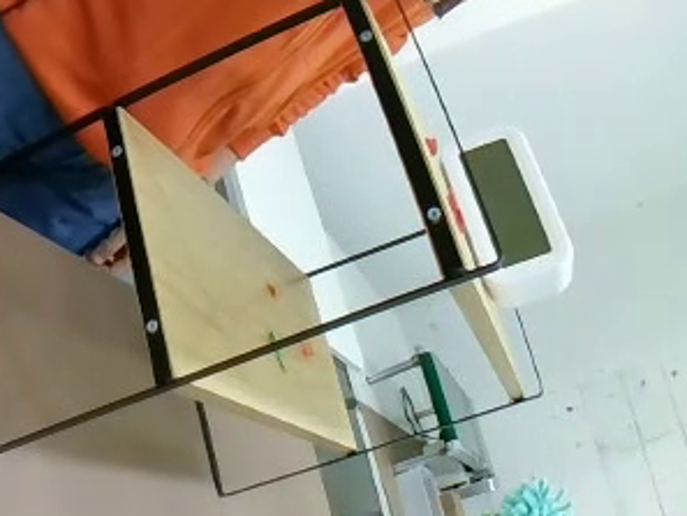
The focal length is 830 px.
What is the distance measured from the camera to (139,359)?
0.874 meters

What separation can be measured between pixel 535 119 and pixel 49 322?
10.572ft

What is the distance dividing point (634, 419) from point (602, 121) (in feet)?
4.802

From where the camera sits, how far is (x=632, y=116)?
12.325 feet

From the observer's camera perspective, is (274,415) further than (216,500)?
No

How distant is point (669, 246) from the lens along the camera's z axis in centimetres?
427.1

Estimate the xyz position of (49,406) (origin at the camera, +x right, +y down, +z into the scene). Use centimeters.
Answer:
(-24.9, 12.2, 66.8)

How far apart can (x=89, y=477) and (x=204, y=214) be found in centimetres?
25.0

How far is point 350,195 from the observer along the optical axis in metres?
3.845

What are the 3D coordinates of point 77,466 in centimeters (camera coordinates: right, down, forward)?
(-22.8, 17.5, 67.2)

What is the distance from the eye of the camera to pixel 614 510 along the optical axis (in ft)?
12.574

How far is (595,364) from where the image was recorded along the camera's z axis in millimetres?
4152

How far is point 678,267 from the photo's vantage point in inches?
165.86

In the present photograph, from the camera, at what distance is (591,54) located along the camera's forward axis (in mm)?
3426

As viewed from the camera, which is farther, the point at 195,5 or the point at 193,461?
the point at 193,461

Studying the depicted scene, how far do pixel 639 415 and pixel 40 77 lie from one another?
3812 millimetres

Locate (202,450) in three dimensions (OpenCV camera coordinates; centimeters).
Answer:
(-16.2, 22.1, 93.7)

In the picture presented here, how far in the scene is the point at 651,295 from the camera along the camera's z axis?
13.779 feet

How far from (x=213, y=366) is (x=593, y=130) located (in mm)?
3555

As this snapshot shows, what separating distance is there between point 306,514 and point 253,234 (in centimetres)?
61.3

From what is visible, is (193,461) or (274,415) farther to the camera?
(193,461)
